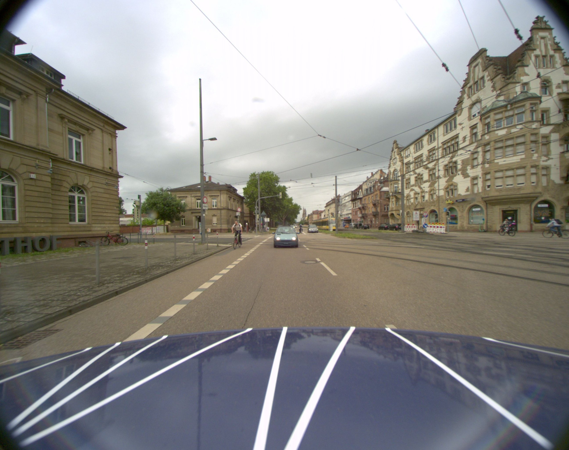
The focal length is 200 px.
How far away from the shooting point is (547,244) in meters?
13.1

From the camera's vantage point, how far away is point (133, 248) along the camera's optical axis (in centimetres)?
1429

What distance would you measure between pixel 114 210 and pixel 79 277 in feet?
43.9

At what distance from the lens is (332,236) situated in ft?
81.7

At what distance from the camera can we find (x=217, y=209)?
146 ft

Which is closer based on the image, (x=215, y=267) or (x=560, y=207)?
(x=215, y=267)

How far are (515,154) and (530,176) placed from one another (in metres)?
3.02

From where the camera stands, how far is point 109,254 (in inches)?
446

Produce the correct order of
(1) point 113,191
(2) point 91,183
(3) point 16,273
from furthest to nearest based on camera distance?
(1) point 113,191 → (2) point 91,183 → (3) point 16,273

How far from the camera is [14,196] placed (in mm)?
10695

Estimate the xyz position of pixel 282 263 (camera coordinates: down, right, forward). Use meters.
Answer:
(1.55, -0.11, 8.57)

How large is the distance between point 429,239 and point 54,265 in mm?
25122

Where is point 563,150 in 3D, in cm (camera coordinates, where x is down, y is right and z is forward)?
(-890, 3246, 2334)

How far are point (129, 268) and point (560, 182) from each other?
138 feet

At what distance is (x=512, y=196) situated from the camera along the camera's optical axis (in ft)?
77.2

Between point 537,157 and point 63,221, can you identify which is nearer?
point 63,221

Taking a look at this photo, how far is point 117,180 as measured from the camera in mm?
17245

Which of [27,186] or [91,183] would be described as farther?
[91,183]

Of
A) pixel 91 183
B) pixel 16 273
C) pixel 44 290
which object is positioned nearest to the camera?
pixel 44 290

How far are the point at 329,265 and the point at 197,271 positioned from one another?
512 cm

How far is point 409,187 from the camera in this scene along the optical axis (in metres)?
44.1

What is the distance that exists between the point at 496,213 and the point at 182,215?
176 feet

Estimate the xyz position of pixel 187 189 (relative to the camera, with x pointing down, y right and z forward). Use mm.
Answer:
(-8319, -21658, 44083)
